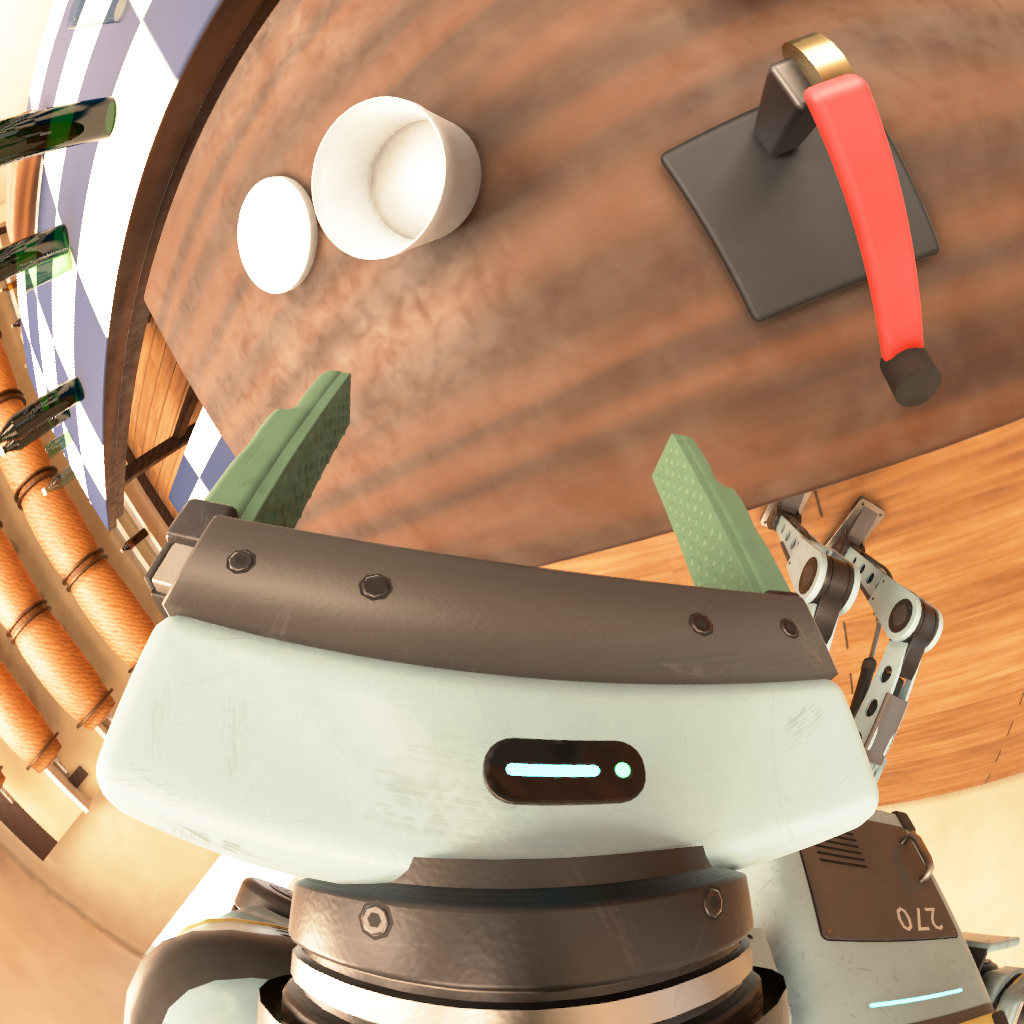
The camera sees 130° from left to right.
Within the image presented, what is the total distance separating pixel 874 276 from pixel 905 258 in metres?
0.01

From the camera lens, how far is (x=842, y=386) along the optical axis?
0.703 feet

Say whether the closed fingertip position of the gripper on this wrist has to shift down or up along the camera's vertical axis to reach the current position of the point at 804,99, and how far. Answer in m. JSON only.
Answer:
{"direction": "up", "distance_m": 0.101}

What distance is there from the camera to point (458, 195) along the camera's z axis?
21.9 centimetres

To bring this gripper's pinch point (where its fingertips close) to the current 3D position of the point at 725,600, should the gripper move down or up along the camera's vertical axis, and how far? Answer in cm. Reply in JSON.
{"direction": "down", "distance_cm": 4.5}

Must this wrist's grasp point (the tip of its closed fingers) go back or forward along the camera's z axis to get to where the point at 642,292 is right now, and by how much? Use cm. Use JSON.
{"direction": "forward", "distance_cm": 9.2}

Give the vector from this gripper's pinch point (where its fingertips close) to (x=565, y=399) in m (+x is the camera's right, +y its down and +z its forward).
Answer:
(0.037, -0.049, 0.156)

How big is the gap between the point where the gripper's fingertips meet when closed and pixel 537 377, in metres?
0.17

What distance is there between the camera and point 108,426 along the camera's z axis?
2.901ft

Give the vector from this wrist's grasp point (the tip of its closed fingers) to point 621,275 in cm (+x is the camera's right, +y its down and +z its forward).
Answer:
(6.6, -11.3, 9.1)

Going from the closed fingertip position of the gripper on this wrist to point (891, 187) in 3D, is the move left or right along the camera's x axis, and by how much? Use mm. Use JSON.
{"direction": "right", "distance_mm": 119}

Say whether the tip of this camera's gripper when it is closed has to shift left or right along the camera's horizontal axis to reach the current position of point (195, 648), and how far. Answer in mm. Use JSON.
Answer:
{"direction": "left", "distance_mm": 39}

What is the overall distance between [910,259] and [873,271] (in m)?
0.02

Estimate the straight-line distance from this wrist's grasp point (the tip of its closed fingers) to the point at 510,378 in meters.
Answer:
0.18

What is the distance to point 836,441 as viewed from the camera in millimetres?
233

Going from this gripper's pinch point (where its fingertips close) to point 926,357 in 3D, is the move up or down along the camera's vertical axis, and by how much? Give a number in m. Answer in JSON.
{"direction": "up", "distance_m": 0.036}

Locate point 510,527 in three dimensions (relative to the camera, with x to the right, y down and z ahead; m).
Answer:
(-0.001, 0.014, 0.397)

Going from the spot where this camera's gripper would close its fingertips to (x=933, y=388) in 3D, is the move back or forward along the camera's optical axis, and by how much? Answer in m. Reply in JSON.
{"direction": "back", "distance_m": 0.020}

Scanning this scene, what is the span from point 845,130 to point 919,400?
0.412 feet

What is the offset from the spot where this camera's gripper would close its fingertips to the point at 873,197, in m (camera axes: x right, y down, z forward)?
(0.114, -0.070, -0.066)
